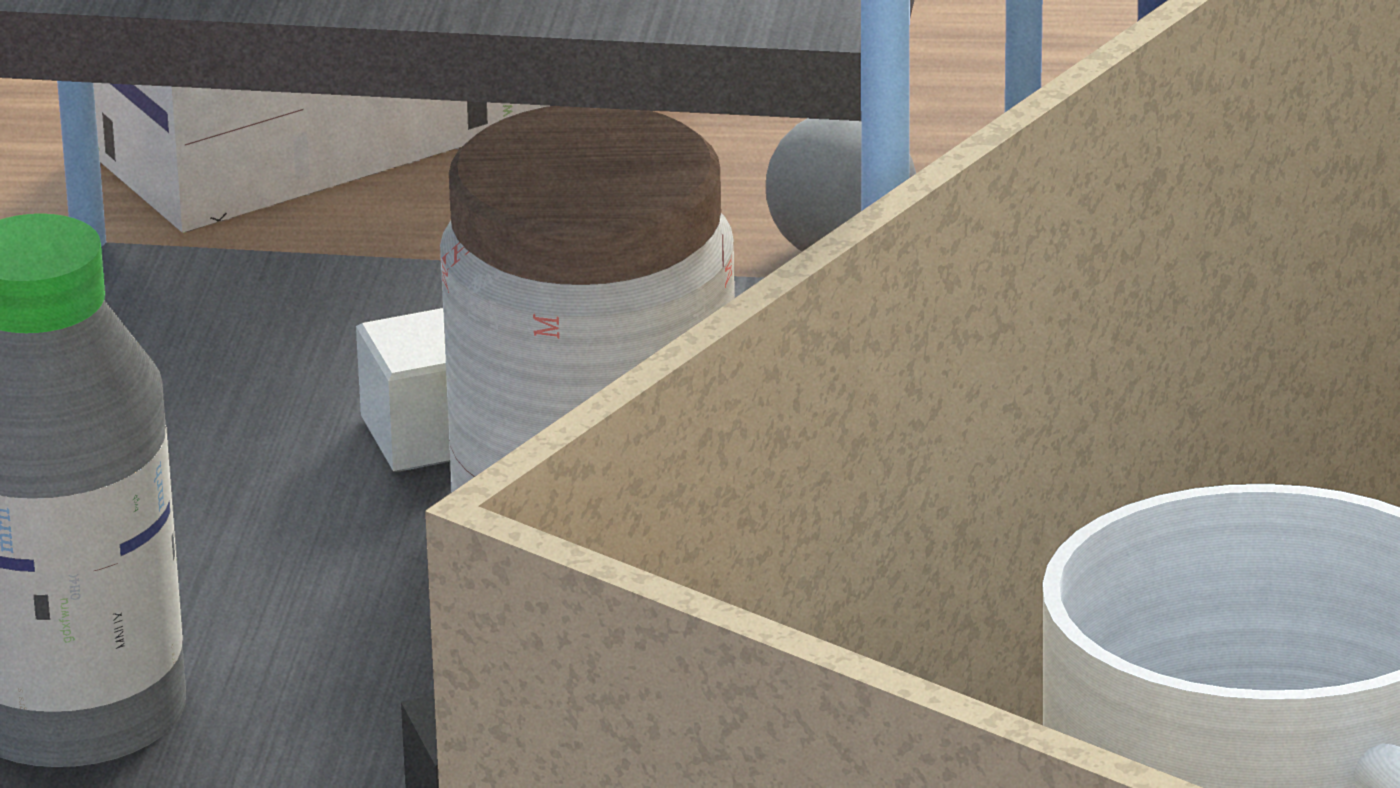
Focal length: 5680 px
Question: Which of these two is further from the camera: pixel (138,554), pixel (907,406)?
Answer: pixel (138,554)

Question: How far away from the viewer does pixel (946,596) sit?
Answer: 1.12 m

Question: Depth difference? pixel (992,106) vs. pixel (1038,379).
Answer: 0.44 m

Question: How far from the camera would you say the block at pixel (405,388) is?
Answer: 1.37 m

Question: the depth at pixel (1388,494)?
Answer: 1.27 m

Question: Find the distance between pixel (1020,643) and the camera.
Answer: 1.15 m

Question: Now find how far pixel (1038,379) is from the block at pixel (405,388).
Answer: 0.28 m

